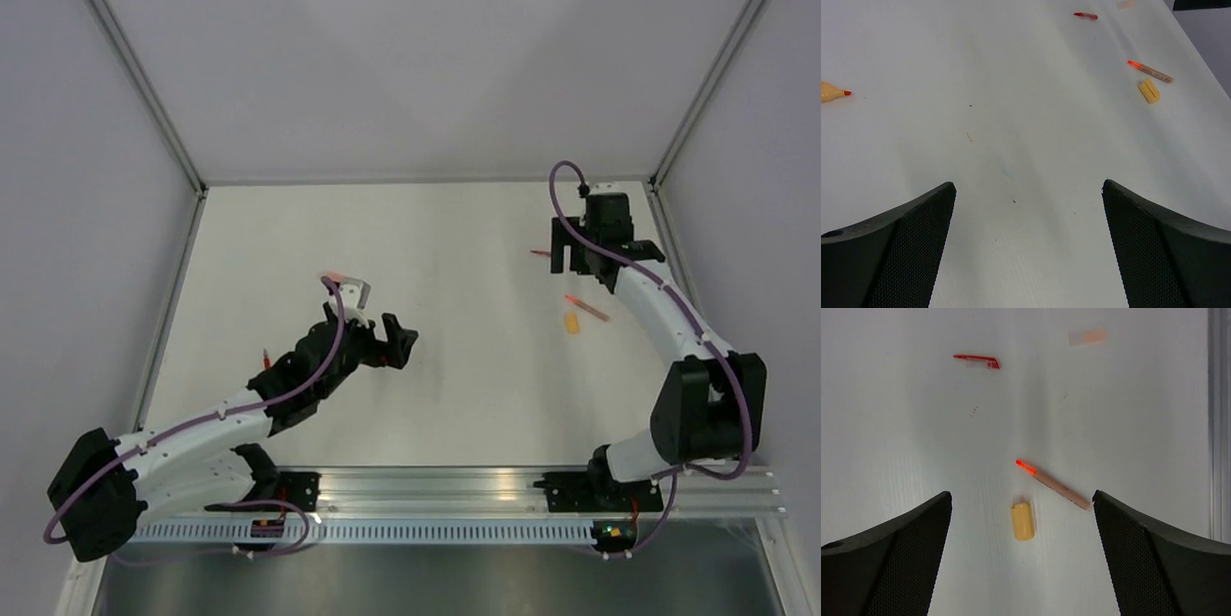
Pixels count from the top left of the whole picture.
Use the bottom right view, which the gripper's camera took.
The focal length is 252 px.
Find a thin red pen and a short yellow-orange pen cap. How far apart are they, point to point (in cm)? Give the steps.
Thin red pen: pixel (976, 360), depth ≈ 28.1 cm
Short yellow-orange pen cap: pixel (1023, 521), depth ≈ 28.2 cm
Offset in the image plane ≈ 18.7 cm
Depth offset = 28.2 − 28.1 = 0.1 cm
Distance = √(offset in the image plane² + depth offset²) = √(18.7² + 0.1²) = 18.7 cm
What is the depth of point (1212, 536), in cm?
32.9
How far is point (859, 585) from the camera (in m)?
0.07
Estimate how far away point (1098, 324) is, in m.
0.29
